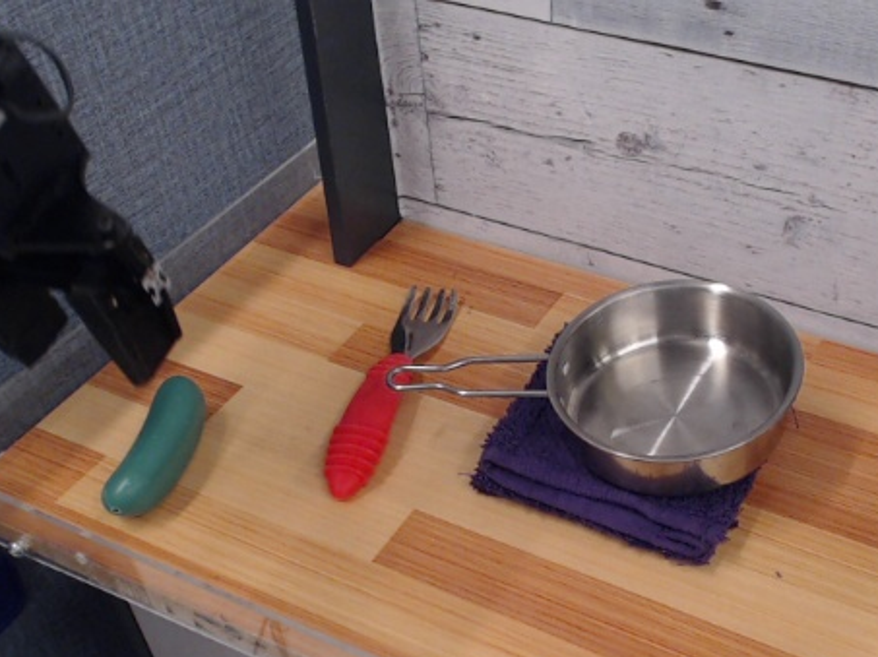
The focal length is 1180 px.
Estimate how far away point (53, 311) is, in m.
0.436
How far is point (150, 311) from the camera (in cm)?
40.4
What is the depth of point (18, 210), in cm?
36.6
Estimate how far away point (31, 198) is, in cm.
37.0
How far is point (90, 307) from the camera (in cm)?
37.2
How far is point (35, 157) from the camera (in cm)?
36.9
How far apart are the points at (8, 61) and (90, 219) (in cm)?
5.1
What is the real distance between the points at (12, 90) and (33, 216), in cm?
3.8
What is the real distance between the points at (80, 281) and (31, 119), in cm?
5.1
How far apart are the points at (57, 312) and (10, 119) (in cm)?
9.5
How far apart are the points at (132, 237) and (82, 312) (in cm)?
2.9
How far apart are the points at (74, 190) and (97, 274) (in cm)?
2.9
